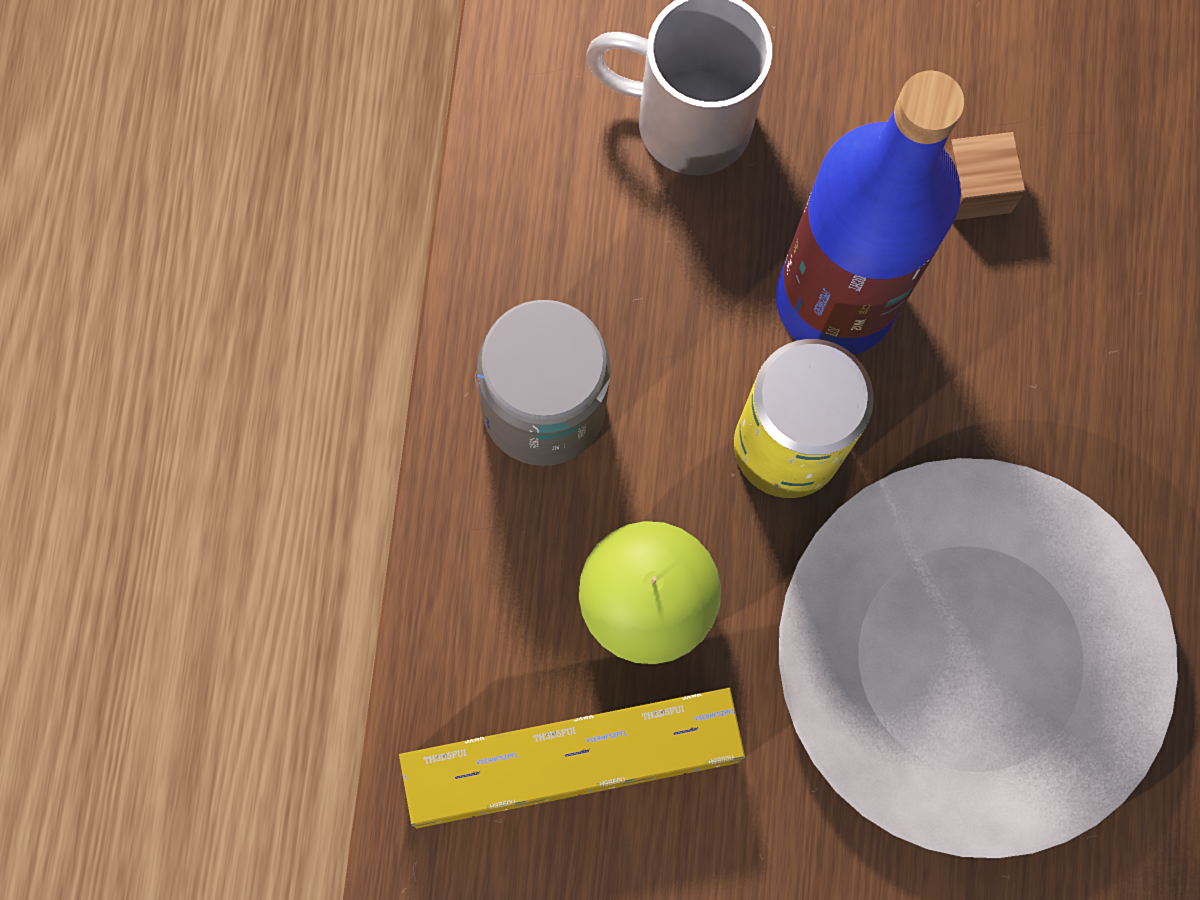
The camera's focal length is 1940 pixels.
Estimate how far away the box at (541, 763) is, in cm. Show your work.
True size ≈ 18.9 cm
Edges: (406, 791), (737, 724)
Size in pixels = √((737 − 406)² + (791 − 724)²) = 338 px
Depth = focal length × true size / size in pixels = 1940 × 18.9 / 338 = 108.5 cm
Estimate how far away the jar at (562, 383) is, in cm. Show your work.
True size ≈ 7.2 cm
Edges: (478, 383), (608, 383)
Size in pixels = 608 − 478 = 130 px
Depth = focal length × true size / size in pixels = 1940 × 7.2 / 130 = 107.4 cm
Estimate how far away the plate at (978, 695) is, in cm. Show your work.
True size ≈ 23.2 cm
Edges: (978, 459), (978, 856)
Size in pixels = 856 − 459 = 397 px
Depth = focal length × true size / size in pixels = 1940 × 23.2 / 397 = 113.4 cm
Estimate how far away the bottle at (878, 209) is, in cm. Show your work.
True size ≈ 7.3 cm
Edges: (814, 185), (945, 235)
Size in pixels = √((945 − 814)² + (235 − 185)²) = 140 px
Depth = focal length × true size / size in pixels = 1940 × 7.3 / 140 = 101.2 cm
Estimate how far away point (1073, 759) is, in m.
1.132
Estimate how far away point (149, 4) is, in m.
2.118
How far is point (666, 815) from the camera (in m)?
1.126
